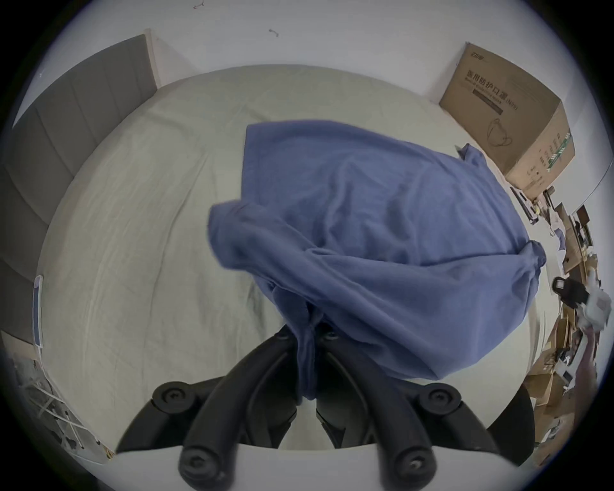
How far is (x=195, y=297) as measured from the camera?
136 mm

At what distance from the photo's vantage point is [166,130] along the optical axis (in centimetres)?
23.9

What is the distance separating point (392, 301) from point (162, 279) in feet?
0.72

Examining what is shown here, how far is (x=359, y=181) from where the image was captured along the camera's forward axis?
205 millimetres

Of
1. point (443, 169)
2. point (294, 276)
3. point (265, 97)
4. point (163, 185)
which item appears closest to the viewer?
point (294, 276)

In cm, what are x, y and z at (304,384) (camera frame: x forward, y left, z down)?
(8.4, 0.1, 7.9)

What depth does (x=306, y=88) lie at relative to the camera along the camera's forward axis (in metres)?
0.35

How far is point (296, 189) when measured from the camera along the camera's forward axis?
0.19 meters

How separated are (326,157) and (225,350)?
0.24 metres

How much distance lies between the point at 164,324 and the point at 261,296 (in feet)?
0.32

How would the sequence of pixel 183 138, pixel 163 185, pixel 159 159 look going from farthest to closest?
1. pixel 183 138
2. pixel 159 159
3. pixel 163 185

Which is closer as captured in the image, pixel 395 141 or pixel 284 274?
pixel 284 274

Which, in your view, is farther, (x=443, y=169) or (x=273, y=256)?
(x=443, y=169)

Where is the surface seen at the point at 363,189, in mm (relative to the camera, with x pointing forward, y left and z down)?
(201, -66, -68)

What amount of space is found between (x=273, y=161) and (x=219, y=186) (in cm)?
7.3

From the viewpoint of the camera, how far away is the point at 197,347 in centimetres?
11.8

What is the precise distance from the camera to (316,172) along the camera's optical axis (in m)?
0.20

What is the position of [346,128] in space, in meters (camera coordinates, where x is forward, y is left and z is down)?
(0.229, -0.058, -0.174)

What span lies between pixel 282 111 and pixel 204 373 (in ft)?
1.29

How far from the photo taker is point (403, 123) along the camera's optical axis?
327mm

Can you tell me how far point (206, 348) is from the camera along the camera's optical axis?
11.9 cm

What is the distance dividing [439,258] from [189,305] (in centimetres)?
27.3

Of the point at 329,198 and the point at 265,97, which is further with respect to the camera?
the point at 265,97
